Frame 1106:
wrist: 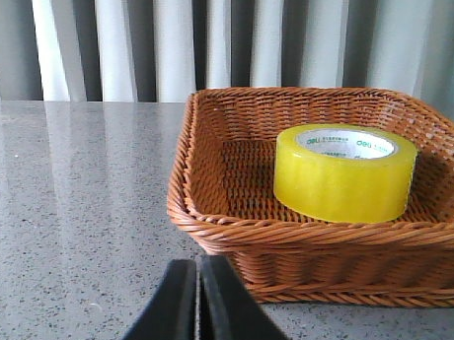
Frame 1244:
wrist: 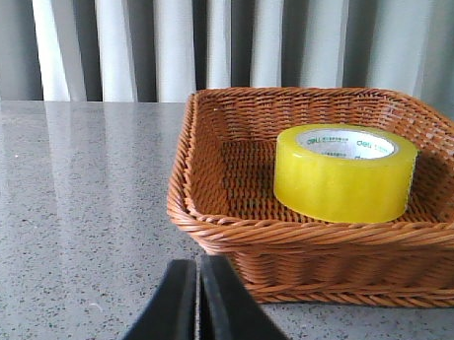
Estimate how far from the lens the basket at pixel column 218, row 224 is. 26.3 centimeters.
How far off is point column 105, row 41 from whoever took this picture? 73.8 centimeters.
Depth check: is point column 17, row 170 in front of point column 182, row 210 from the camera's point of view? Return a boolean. False
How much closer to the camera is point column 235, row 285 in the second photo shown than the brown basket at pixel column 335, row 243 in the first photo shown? 16.1 centimeters.
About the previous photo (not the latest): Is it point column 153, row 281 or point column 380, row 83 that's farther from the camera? Point column 380, row 83.
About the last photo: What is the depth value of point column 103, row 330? 27.8 centimeters.
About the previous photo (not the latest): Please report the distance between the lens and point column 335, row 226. 26.4 centimeters.
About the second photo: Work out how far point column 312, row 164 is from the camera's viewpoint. 36.8 centimeters.
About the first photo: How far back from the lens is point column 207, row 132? 50.8 centimeters.
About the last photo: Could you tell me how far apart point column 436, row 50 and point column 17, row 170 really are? 62.2 centimeters.
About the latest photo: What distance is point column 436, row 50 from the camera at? 75.4 centimeters.
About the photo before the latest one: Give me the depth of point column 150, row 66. 78.3 centimeters.
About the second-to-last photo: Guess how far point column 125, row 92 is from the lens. 76.6 centimeters.
